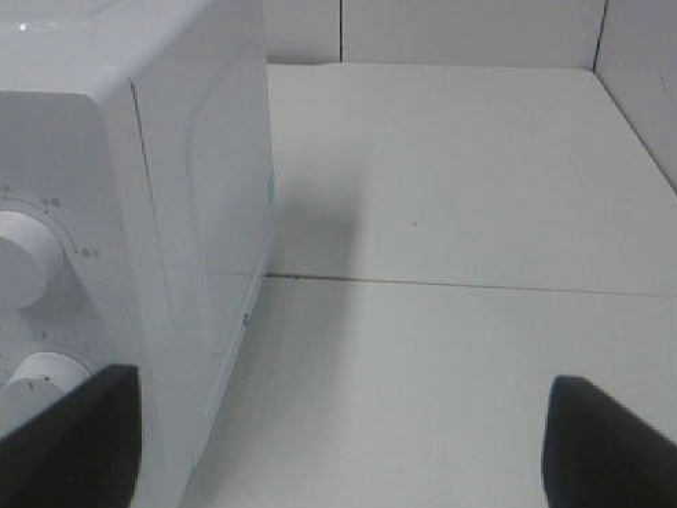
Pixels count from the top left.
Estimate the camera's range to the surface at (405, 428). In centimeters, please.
I'd say 44.5 cm.
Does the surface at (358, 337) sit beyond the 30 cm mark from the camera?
Yep
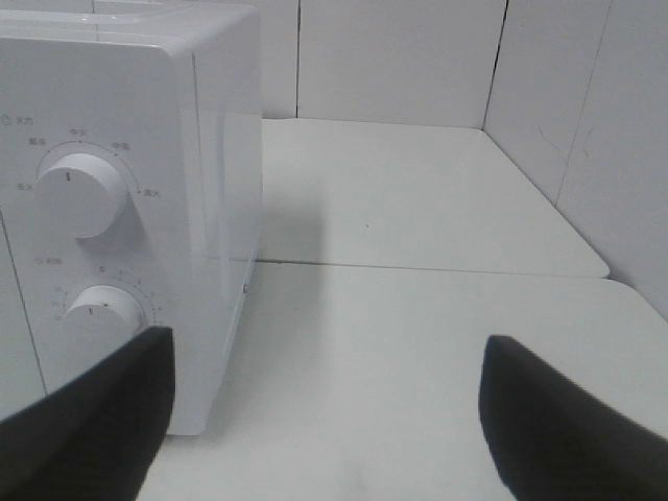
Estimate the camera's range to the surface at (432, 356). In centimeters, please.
I'd say 43.9 cm.
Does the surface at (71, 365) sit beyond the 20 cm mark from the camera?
Yep
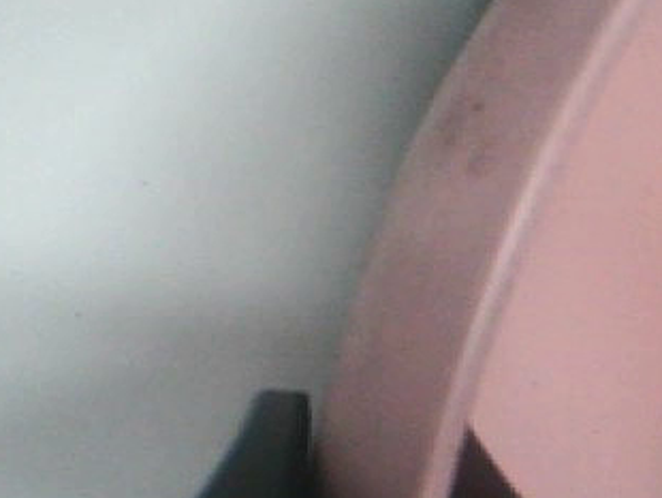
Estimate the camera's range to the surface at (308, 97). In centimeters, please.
I'd say 20.0 cm.
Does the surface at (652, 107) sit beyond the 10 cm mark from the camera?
Yep
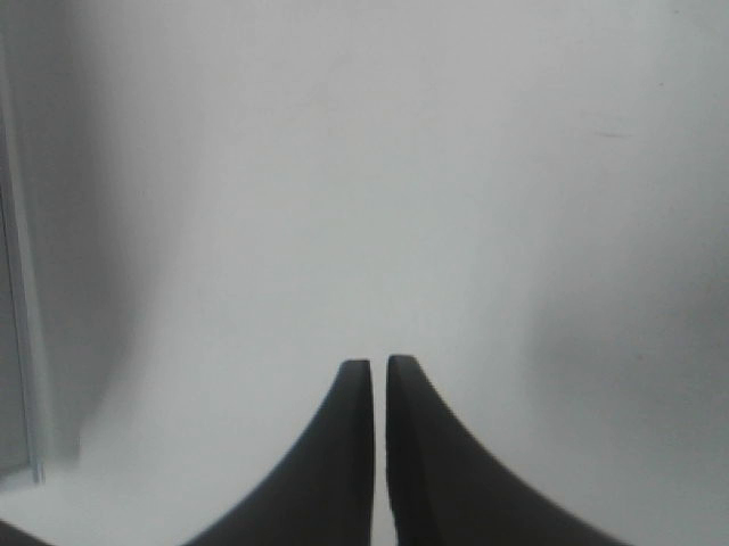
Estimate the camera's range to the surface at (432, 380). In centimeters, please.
I'd say 22.9 cm.
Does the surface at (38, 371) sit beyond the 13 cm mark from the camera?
Yep
